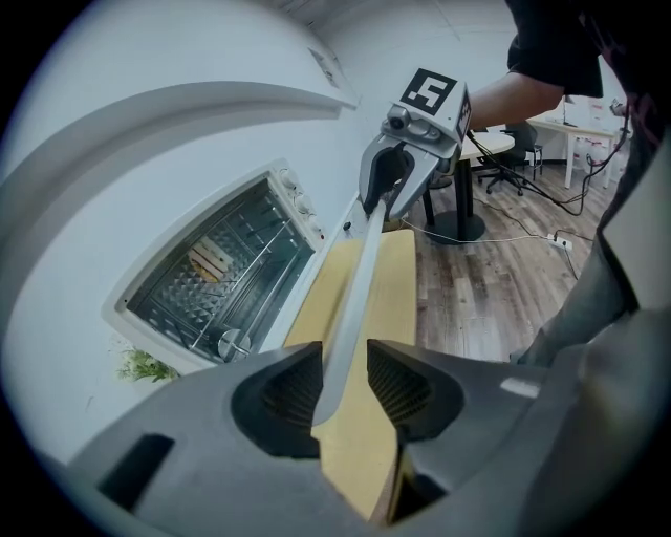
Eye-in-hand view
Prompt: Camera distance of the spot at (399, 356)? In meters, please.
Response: Its depth is about 0.070 meters.

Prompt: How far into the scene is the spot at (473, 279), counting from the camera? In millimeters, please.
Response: Close to 872 millimeters.

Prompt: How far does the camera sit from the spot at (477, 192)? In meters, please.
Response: The camera is 1.461 meters from the spot at (477, 192).

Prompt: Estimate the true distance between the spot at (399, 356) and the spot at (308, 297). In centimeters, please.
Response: That's roughly 30.4 centimeters.

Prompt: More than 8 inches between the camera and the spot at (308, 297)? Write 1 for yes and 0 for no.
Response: 1

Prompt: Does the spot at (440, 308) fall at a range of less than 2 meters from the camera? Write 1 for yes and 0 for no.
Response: 1

